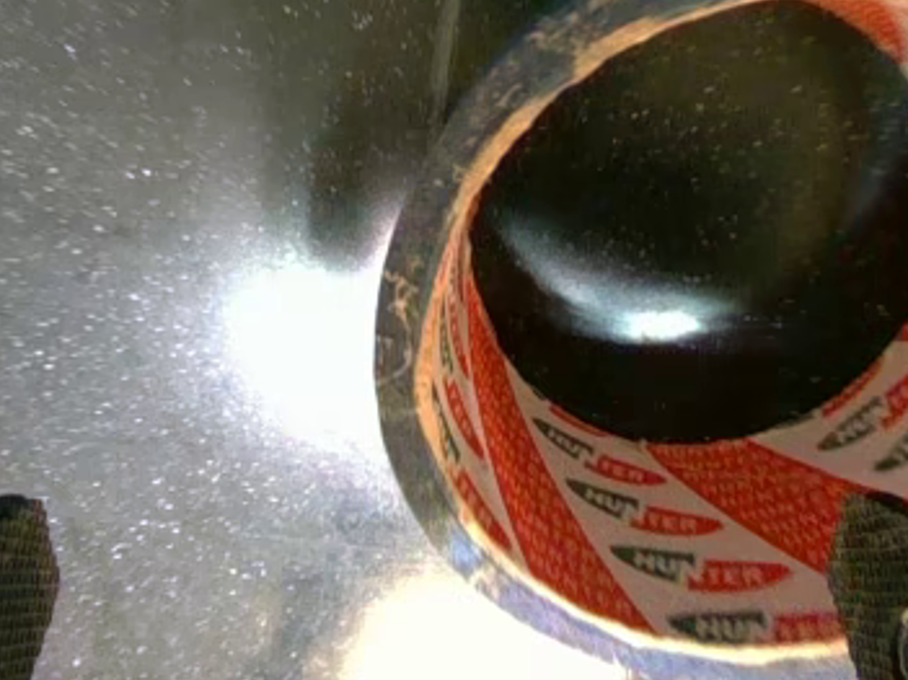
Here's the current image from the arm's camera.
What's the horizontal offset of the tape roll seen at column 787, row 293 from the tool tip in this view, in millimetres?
right 56 millimetres

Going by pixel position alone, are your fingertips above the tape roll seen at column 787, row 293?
no

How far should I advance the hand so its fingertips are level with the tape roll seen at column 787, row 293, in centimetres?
4.8 centimetres

